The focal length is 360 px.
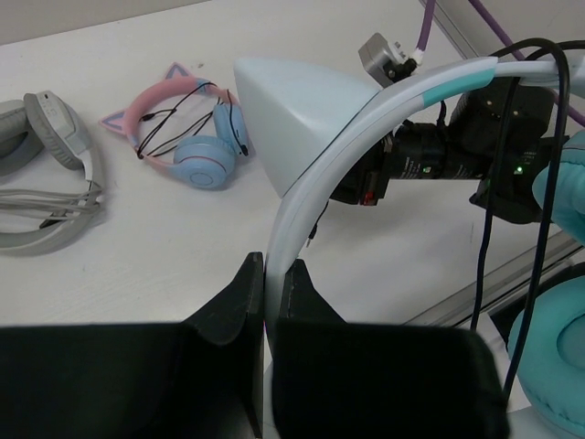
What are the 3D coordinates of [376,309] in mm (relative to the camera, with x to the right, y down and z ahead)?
(126, 131, 540)

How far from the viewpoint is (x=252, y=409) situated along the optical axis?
0.252 ft

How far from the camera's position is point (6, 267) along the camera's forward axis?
0.479m

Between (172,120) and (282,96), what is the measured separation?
20.98 inches

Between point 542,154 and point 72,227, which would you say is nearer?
point 542,154

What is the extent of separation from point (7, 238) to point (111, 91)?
0.283 metres

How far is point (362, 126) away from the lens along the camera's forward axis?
0.109 m

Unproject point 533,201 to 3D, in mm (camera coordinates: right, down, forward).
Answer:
(229, -20, 338)

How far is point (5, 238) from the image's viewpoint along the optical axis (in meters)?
0.467

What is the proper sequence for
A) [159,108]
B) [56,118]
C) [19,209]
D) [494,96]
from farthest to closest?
[159,108] > [19,209] > [56,118] > [494,96]

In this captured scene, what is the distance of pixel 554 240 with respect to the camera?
0.635m

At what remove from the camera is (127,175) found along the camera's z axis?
0.550 meters

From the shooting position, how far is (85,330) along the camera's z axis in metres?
0.035

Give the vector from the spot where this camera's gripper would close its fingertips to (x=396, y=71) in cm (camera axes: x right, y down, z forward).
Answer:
(9.3, -14.3, 14.9)

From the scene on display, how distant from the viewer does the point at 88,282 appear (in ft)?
1.605

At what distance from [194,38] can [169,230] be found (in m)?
0.374

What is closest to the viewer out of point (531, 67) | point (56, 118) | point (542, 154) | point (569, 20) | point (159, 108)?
point (531, 67)

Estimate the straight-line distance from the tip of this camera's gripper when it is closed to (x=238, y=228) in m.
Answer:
0.407

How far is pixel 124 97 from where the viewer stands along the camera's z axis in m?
0.596

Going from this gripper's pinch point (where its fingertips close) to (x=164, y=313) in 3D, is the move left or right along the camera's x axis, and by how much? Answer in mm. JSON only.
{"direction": "left", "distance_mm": 170}

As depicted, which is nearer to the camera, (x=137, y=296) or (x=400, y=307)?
(x=137, y=296)

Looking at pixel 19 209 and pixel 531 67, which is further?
pixel 19 209

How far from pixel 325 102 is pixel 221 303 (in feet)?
0.226

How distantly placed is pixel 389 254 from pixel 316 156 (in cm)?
48.9

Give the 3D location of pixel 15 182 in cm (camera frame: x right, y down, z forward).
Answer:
(-40.4, -5.9, 51.9)

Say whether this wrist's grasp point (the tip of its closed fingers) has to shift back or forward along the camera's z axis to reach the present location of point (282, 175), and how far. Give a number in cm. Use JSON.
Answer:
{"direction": "back", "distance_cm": 2.5}

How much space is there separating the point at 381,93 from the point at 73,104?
62.2cm
